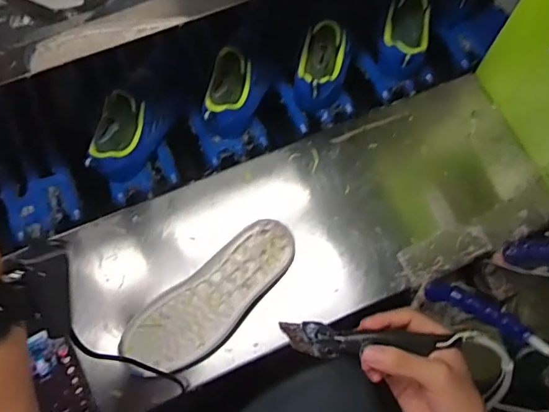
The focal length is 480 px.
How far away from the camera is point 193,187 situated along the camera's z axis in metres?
0.65

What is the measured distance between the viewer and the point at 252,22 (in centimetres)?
69.5

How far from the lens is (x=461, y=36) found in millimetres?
762

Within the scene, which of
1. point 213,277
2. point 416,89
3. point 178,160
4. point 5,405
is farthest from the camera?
point 178,160

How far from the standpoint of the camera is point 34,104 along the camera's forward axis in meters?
0.72

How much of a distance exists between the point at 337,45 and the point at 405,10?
0.12 metres

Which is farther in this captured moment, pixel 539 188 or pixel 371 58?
pixel 371 58

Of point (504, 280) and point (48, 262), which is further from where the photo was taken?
point (504, 280)

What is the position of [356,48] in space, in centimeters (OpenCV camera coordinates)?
(13.1, -25.1, 76.5)

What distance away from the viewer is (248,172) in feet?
2.16

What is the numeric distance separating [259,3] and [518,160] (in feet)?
1.42

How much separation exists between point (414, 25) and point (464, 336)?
46.4 cm

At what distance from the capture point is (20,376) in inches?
14.04

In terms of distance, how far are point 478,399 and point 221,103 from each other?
0.46 m

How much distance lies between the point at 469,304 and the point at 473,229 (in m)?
0.14

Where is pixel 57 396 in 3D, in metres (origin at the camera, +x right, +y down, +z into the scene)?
(-0.245, 0.215, 0.559)

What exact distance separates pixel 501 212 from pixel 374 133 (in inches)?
7.93

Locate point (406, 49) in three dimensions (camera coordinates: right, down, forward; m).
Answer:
(0.187, -0.222, 0.676)

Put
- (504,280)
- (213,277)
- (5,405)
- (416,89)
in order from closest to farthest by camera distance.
1. (5,405)
2. (213,277)
3. (504,280)
4. (416,89)

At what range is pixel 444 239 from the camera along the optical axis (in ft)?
2.01

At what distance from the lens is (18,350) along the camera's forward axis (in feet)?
1.17

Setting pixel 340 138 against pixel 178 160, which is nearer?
pixel 340 138

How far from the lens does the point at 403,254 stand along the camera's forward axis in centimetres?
61.1
